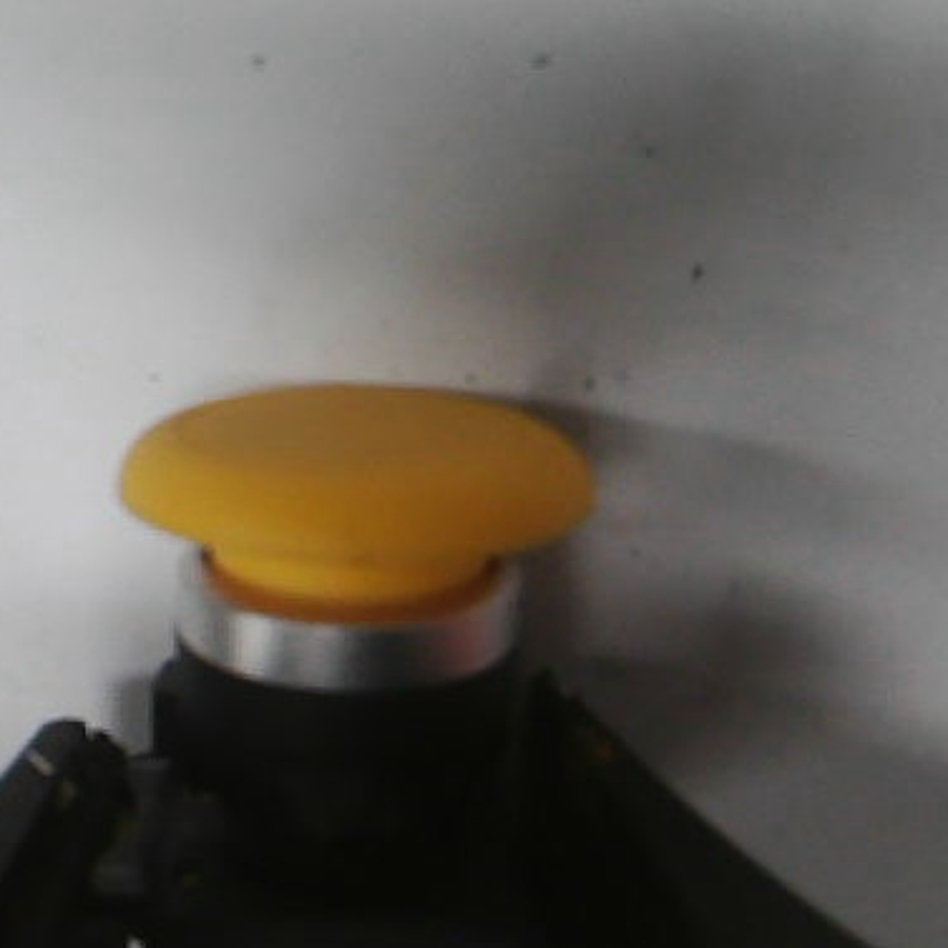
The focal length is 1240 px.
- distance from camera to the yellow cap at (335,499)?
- 9.7 cm
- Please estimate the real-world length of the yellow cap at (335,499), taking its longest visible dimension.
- 4.1 cm
